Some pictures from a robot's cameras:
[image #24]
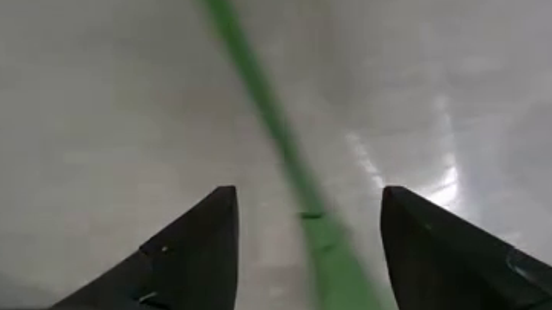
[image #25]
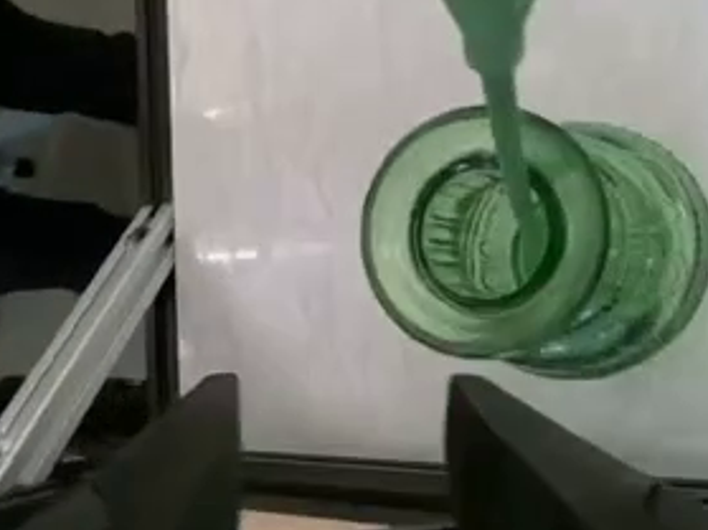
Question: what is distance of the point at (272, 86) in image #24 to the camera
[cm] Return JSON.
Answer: {"estimate_cm": 11.8}

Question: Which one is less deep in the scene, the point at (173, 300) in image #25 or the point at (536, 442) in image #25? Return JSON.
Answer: {"estimate": "point at (536, 442) in image #25"}

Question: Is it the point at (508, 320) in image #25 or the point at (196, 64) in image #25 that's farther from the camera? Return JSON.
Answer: {"estimate": "point at (196, 64) in image #25"}

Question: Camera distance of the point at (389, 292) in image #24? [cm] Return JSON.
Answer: {"estimate_cm": 17.8}

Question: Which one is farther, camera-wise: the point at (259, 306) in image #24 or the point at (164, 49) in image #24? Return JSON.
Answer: {"estimate": "point at (259, 306) in image #24"}

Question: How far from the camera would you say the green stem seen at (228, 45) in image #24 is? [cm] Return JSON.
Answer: {"estimate_cm": 11.0}

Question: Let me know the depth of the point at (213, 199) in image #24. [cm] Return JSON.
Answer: {"estimate_cm": 10.0}

